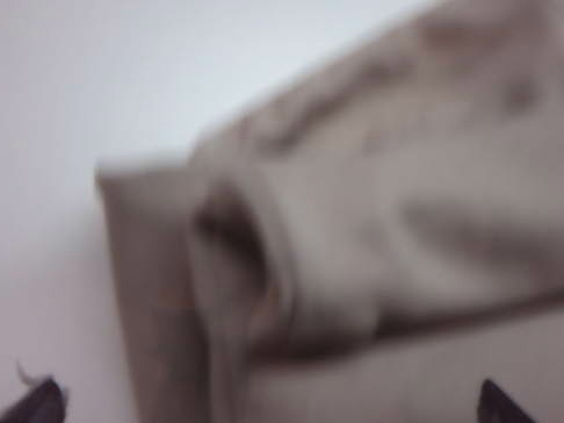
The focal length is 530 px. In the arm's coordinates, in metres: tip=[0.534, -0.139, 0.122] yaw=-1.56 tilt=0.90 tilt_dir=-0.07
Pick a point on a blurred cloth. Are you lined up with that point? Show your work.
Blurred cloth: pixel (423, 244)
Going straight down, the gripper lands at: (261, 399)
Gap right in the picture ≈ 0.034 m
Gap up in the picture ≈ 0.035 m
Picture right, in the arm's axes = (cos(yaw), sin(yaw)) = (cos(-1.56), sin(-1.56)) = (0.011, -1.000)
Picture up, in the arm's axes = (-sin(yaw), cos(yaw)) = (1.000, 0.011)
Move = gap right · picture right + gap up · picture up = 0.034 · (0.011, -1.000) + 0.035 · (1.000, 0.011) = (0.035, -0.034) m
New position = tip + move = (0.534, -0.139) + (0.035, -0.034) = (0.569, -0.173) m
Length of the move = √(0.035² + (-0.034)²) = 0.049 m
Lined up (within 0.02 m)? 0.049 ≥ 0.02, so no
